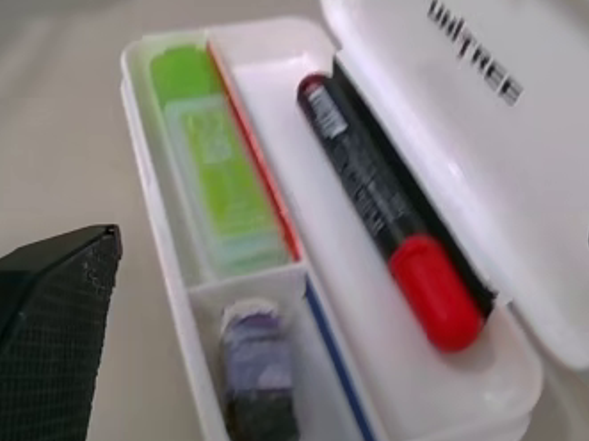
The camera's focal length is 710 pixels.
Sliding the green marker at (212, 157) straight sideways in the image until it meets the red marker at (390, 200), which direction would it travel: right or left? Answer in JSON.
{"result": "right"}
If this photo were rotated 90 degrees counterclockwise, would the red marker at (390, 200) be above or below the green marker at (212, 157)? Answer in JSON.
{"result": "above"}
